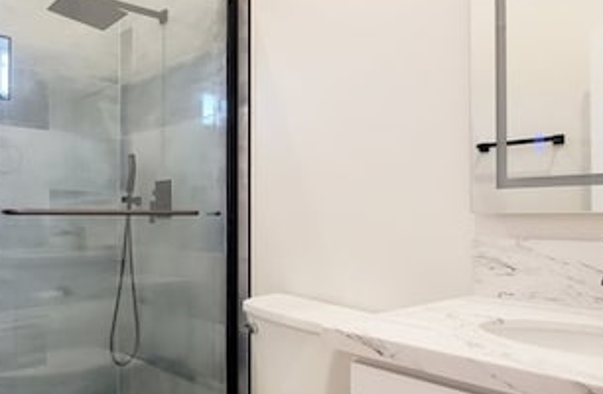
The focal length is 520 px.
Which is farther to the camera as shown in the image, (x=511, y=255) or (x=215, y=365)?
(x=215, y=365)

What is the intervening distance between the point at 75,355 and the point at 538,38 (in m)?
1.89

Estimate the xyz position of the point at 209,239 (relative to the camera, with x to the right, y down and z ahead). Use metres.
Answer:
(-0.34, 0.16, 1.90)

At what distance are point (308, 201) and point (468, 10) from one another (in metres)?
0.65

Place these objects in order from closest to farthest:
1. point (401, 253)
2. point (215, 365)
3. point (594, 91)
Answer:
point (594, 91) < point (401, 253) < point (215, 365)

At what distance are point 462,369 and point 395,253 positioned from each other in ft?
2.32

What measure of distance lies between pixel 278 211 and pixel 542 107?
32.3 inches

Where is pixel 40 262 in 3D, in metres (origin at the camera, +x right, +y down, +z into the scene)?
(-0.99, 0.25, 1.87)

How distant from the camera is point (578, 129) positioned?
115cm

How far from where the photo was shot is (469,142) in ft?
4.17

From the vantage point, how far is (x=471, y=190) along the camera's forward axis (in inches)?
49.2

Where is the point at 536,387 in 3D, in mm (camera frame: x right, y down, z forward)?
(276, 228, 623)

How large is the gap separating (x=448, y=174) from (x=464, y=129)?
0.11m

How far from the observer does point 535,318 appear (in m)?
1.00

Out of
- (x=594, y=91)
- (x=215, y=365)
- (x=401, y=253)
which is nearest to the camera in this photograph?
(x=594, y=91)

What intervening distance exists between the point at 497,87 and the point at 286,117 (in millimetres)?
673

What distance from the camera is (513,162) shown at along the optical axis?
1.21 m

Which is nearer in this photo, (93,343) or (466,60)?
(466,60)

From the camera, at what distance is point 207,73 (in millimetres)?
1964

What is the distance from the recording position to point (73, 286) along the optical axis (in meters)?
2.00

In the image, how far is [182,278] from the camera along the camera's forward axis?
1.97m

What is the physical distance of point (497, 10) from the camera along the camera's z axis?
1271mm
